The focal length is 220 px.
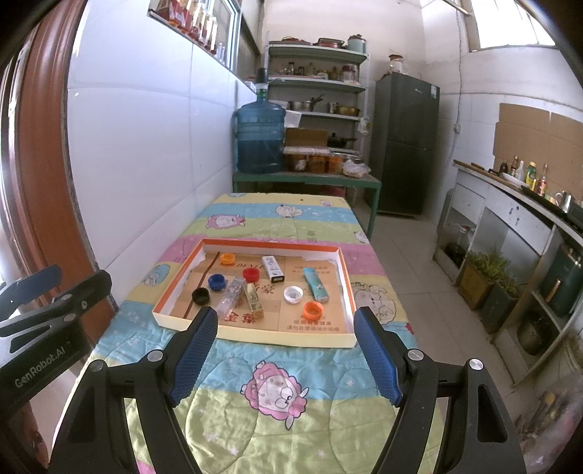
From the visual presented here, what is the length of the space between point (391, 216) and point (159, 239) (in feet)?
7.247

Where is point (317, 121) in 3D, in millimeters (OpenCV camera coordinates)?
(316, -1343, 2068)

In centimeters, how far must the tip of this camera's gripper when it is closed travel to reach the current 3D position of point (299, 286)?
26.6

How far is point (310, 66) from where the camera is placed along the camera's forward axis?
5.855 ft

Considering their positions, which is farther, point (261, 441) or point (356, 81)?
point (356, 81)

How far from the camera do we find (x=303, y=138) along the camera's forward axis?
116.5 centimetres

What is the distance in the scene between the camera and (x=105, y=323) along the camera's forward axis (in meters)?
0.272

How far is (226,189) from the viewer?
1.029 meters

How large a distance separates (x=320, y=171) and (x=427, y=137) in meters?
1.450

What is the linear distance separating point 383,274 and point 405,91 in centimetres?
202.1

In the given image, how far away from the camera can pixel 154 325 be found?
0.963 ft

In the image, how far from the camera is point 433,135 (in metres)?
1.663

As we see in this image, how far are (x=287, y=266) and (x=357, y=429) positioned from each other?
0.323 meters

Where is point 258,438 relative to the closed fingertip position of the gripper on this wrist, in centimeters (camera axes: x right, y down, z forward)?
(-3.2, 16.5, 4.6)

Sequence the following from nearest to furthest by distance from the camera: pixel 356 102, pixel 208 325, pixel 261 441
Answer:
pixel 208 325 → pixel 261 441 → pixel 356 102

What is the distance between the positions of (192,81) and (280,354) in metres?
0.736

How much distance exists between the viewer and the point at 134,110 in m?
0.293

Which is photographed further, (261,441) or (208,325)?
(261,441)

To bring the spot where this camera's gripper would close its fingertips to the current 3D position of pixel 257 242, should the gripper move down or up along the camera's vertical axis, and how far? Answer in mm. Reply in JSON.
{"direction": "up", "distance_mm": 51}

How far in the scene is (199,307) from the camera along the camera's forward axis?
337 millimetres

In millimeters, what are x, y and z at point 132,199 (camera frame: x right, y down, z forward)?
(-300, -96, 351)

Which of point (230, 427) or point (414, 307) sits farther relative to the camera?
point (414, 307)

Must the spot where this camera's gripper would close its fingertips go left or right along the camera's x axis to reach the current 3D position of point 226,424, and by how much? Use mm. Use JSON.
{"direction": "left", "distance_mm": 68}

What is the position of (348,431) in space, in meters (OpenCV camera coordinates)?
(0.068, 0.202, 0.182)

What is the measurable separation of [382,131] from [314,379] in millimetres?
2199

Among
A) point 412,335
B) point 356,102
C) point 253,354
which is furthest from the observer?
point 356,102

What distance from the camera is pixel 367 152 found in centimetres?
209.2
